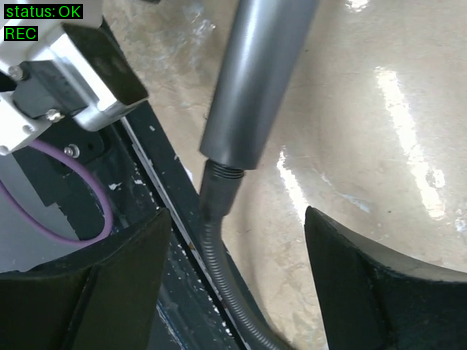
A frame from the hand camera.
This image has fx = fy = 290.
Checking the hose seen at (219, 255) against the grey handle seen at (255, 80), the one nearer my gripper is the hose.
